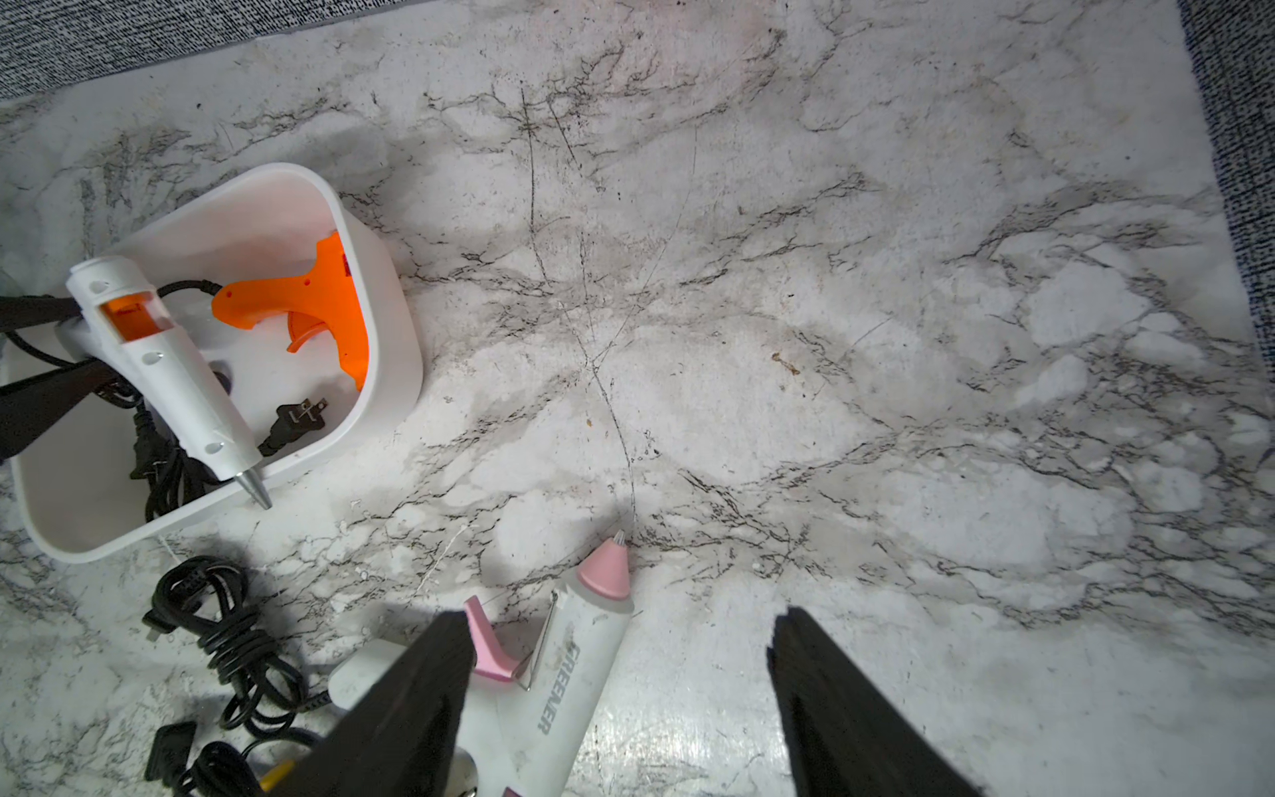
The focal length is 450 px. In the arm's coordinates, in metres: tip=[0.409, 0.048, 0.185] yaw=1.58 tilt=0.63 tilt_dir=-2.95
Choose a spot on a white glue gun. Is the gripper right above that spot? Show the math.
White glue gun: pixel (533, 701)
Spot straight below the gripper: (664, 527)
Gap right in the image ≈ -0.066 m
Gap up in the image ≈ -0.077 m
Image right, in the arm's axes = (cos(yaw), sin(yaw)) = (cos(1.58), sin(1.58)) = (-0.009, 1.000)
Image up, in the arm's axes = (-sin(yaw), cos(yaw)) = (-1.000, -0.009)
Move = gap right * image right + gap up * image up = -0.066 * (-0.009, 1.000) + (-0.077) * (-1.000, -0.009) = (0.078, -0.065) m
Goal = tip + move = (0.409, 0.048) + (0.078, -0.065) = (0.487, -0.017) m
Distance to move = sqrt(0.078^2 + (-0.065)^2) = 0.102 m
Lined up (within 0.02 m)? 0.102 >= 0.02, so no
